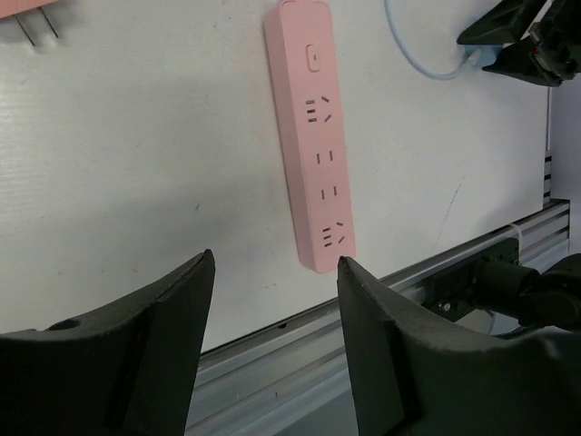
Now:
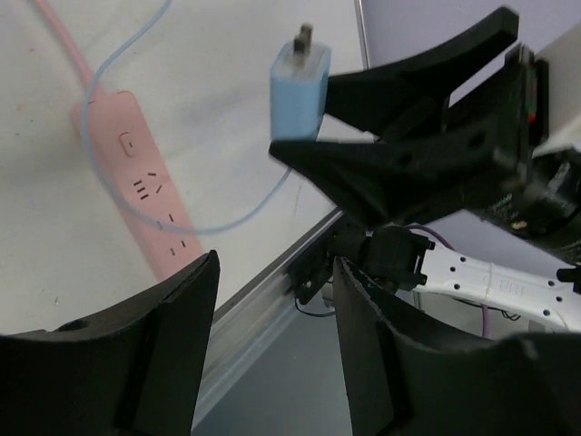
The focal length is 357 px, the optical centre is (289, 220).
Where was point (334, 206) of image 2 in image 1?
[488, 230]
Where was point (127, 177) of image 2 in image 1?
[302, 92]
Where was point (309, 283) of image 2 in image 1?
[447, 306]
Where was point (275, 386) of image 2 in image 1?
hidden
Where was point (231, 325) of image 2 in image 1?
hidden
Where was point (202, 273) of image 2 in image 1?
on the gripper
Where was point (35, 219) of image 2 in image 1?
[204, 112]
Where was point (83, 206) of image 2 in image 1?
[249, 118]
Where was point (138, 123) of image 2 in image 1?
[326, 40]
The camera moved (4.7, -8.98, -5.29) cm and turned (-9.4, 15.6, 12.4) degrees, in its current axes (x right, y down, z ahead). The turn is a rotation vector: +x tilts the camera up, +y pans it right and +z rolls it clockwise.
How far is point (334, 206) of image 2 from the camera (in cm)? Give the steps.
In image 1: (488, 230)
Lens distortion: small
Corrected for the turn = (488, 230) rotated by (9.4, -15.6, -12.4) degrees = (369, 144)
Disparity in y = 144 - 206 = -62 px
Pixels from centre = 144 - 220 = -76 px
Depth = (focal length * move down - pixels from centre * move ahead) / disparity = (357 * (-8.98) - (-76) * (-5.29)) / (-62) = (-3205.86 - 402.04) / (-62) = -3607.9 / (-62) = 58.2 cm
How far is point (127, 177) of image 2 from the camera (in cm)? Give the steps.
In image 1: (302, 92)
Lens distortion: small
Corrected for the turn = (302, 92) rotated by (9.4, -15.6, -12.4) degrees = (162, 26)
Disparity in y = 26 - 177 = -151 px
Pixels from centre = 26 - 220 = -194 px
Depth = (focal length * move down - pixels from centre * move ahead) / disparity = (357 * (-8.98) - (-194) * (-5.29)) / (-151) = (-3205.86 - 1026.26) / (-151) = -4232.12 / (-151) = 28.0 cm
